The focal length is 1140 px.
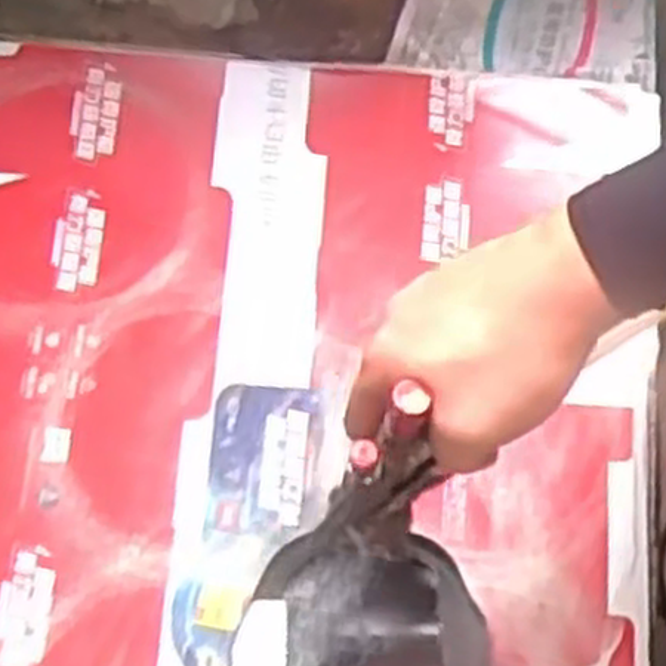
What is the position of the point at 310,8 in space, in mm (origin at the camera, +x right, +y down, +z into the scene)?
(-16, -221, 761)

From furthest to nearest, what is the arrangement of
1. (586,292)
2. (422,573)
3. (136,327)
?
(136,327) → (422,573) → (586,292)

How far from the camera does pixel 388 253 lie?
71.4 cm

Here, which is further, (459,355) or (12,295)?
(12,295)

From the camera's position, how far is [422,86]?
2.403 ft

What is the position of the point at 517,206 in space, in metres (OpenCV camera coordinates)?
(0.119, -0.081, 0.722)

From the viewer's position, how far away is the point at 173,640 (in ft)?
2.179

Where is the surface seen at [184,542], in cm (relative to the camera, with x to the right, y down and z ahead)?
(-8.6, 12.1, 67.8)

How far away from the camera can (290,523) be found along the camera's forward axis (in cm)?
67.8

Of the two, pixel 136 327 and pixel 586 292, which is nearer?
pixel 586 292

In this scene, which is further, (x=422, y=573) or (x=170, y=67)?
(x=170, y=67)

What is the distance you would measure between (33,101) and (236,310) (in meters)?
0.197

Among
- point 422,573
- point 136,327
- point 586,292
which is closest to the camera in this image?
point 586,292

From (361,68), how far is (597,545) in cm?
33.4

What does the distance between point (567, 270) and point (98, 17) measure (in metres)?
0.473

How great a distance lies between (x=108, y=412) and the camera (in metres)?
0.696

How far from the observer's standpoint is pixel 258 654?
2.134 ft

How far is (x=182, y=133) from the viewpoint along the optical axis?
29.18 inches

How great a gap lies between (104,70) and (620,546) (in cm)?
44.5

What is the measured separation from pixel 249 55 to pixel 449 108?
14.0 cm

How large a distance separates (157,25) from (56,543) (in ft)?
1.117

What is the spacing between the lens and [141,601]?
668 millimetres

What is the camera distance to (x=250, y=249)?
2.347ft
